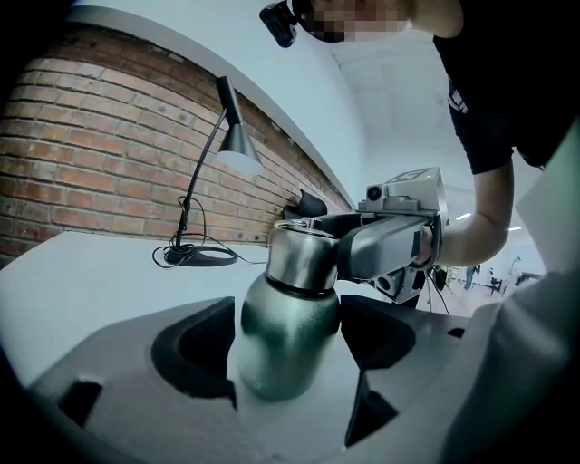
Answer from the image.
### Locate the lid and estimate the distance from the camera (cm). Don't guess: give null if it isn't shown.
column 304, row 257, 9 centimetres

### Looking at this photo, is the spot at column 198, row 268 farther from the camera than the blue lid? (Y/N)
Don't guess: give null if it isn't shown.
null

